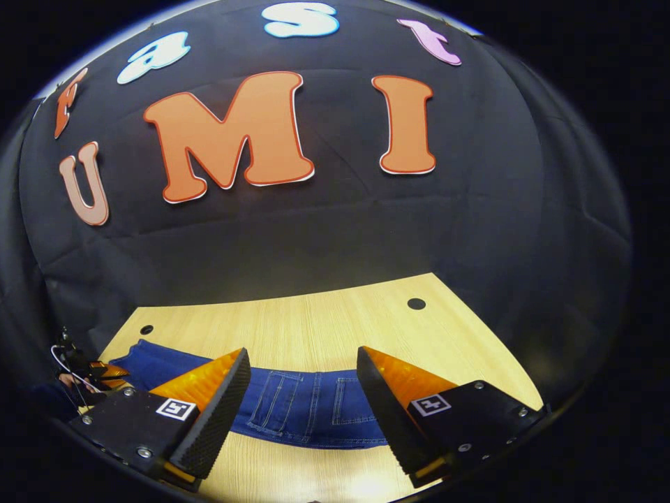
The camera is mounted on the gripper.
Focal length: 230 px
Q1. If you measured straight from the surface at (406, 114) to the surface at (411, 383) with a ruler, what would you get?
A1. approx 21.0 inches

Q2. If you measured straight from the surface at (217, 173) to the surface at (430, 226) with a ruler, what would you get?
A2. approx 21.9 inches

Q3. If you measured straight from the surface at (151, 204) to the surface at (278, 334) with a ruler, what would you get?
A3. approx 19.5 inches

Q4. How far back from the lens is the surface at (329, 130)?
A4. About 15.7 inches.

Q5. Is the surface at (278, 334) farther from the camera than the surface at (217, 173), or is it the other way around?
A5. The surface at (278, 334), I'd say.

Q6. how far away is the surface at (430, 226) from the camera in this shot
A6. Somewhere near 23.0 inches.

Q7. which of the surface at (406, 114) and the surface at (411, 383) does the camera see from farther away
A7. The more distant is the surface at (406, 114).

Q8. does the camera sit more than 7 inches from the surface at (151, 204)
True or false?
A8. true

